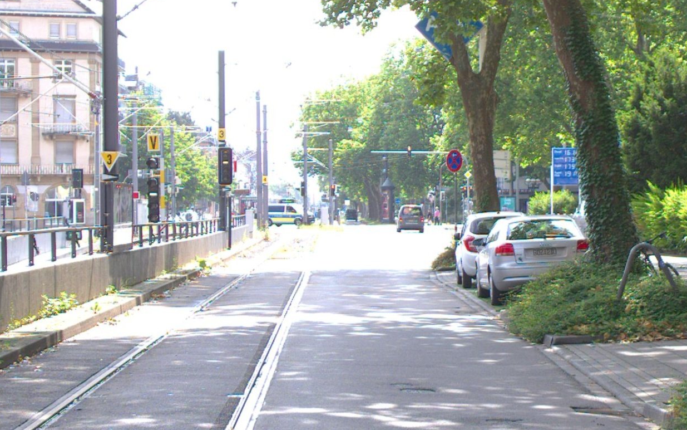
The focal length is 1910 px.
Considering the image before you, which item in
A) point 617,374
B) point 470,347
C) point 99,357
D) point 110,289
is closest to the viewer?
point 617,374

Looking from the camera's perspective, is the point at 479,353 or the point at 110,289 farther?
the point at 110,289

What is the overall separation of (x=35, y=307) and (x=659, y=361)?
7565 mm

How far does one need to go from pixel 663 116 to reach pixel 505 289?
28.8m

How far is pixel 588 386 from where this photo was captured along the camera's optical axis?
57.1 ft

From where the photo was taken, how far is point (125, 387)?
54.3 ft

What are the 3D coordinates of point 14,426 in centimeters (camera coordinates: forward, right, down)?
(1357, -234, 149)

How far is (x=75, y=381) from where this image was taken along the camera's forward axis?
17.0 m

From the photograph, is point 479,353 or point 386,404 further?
point 479,353

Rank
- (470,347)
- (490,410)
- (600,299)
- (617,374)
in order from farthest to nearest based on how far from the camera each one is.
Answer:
(600,299)
(470,347)
(617,374)
(490,410)

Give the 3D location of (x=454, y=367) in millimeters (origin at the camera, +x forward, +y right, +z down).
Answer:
(18947, 1110, 1505)

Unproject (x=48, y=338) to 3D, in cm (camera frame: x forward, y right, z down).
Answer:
(2067, -320, 133)

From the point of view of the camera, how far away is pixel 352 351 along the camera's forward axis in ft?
67.5

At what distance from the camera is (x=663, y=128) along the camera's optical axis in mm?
59702

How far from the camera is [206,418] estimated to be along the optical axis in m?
13.9

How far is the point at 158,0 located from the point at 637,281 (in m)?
11.5

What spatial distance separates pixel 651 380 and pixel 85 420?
19.2ft

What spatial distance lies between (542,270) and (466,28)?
1566cm

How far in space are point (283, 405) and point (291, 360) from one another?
4.52 metres

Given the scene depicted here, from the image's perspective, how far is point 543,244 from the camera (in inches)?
1194

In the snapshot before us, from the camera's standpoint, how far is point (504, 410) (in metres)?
15.2

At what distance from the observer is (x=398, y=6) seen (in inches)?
2257

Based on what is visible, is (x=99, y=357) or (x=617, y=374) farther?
(x=99, y=357)
